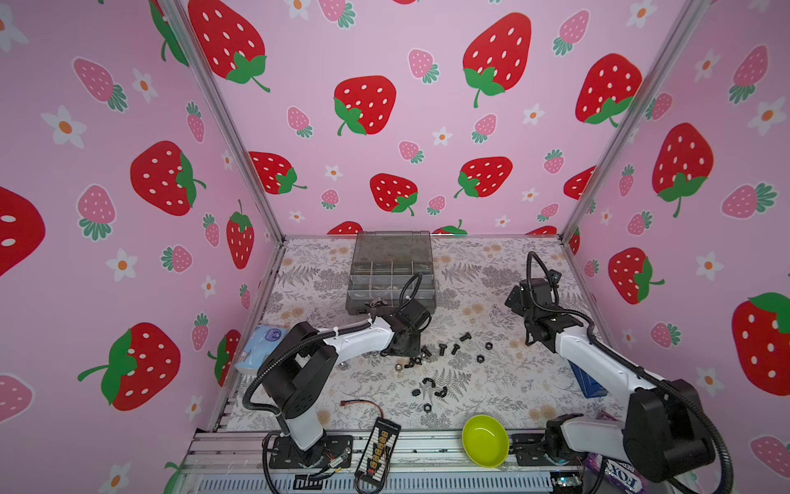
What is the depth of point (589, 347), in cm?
54.8
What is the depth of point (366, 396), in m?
0.844
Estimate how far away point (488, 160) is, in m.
0.996
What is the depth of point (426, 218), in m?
1.201
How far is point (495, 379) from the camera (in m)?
0.870
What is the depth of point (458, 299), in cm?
104.6
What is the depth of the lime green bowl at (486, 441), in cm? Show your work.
Actual size: about 11.7 cm
Edge pixels: (461, 441), (510, 441)
Size in the image = 510 - 461 = 49 px
Focal length: about 300 px
Depth = focal length * actual size / size in the image = 300 * 11.7 / 49 = 71.6 cm
